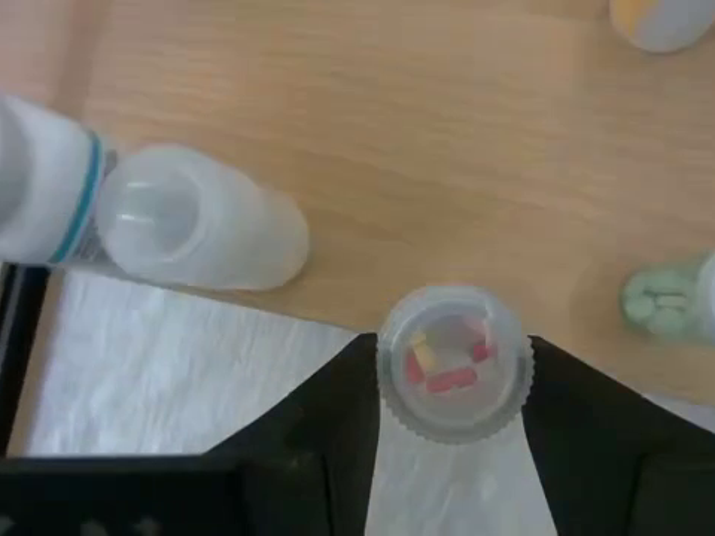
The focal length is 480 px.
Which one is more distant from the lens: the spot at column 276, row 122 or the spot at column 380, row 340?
the spot at column 276, row 122
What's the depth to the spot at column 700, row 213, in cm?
15.1 cm
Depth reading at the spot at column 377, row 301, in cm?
17.3 cm
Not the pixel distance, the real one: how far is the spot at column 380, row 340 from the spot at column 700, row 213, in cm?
12.7 cm
